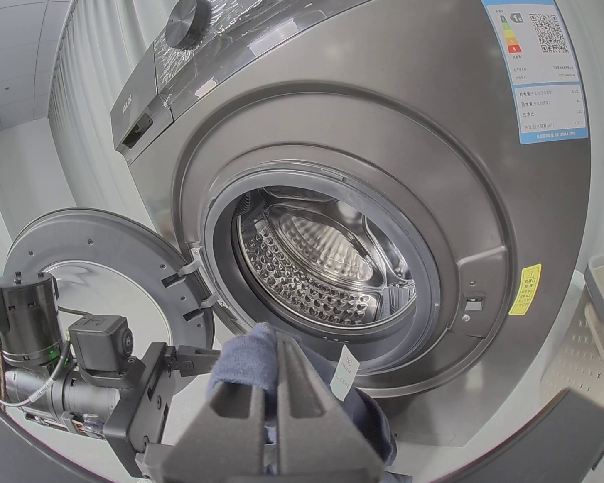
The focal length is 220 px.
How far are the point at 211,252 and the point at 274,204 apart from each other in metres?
0.299

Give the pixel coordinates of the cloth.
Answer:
(245, 359)

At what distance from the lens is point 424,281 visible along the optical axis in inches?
7.36

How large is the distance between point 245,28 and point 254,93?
0.058 metres

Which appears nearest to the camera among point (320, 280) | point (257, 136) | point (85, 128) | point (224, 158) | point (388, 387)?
point (257, 136)

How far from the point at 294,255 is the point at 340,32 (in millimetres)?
453

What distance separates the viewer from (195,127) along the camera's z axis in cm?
20.2

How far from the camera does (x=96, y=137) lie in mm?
1178

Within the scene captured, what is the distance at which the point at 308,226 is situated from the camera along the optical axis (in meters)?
0.554

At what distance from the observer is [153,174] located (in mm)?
284

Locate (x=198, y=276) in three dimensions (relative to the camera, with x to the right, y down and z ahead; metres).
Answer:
(-0.185, 0.067, 0.359)

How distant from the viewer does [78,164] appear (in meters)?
1.496

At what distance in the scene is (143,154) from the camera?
267 mm

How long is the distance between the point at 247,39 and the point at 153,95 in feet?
0.492

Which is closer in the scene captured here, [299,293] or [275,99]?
[275,99]

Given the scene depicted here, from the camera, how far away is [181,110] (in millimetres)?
193

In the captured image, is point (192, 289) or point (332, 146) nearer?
point (332, 146)

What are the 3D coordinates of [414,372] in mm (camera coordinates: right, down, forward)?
(153, 174, 253)
